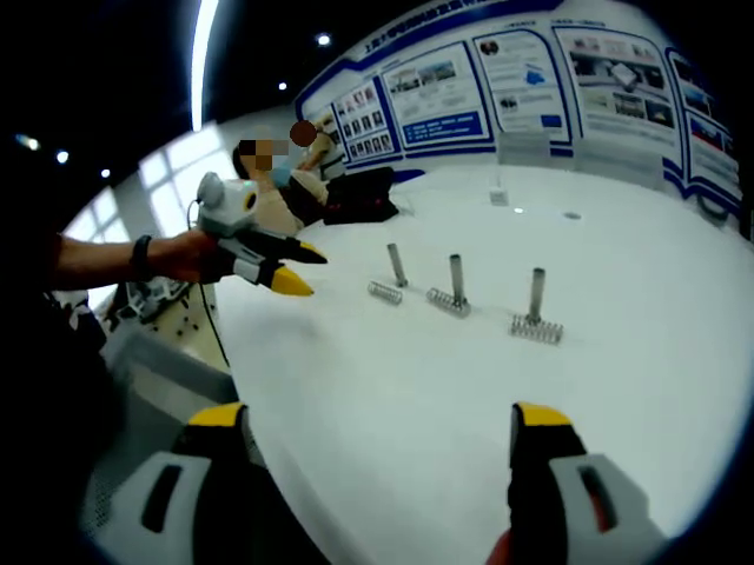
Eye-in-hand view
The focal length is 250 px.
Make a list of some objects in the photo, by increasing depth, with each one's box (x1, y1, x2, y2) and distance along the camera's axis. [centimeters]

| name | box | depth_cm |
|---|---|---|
| metal spring | [510, 314, 564, 345] | 18.8 |
| metal spring | [426, 288, 470, 317] | 26.3 |
| metal spring | [368, 281, 403, 305] | 30.0 |
| black bag | [324, 167, 398, 225] | 61.6 |
| wall poster | [382, 42, 490, 148] | 188.3 |
| wall poster | [333, 80, 398, 161] | 272.7 |

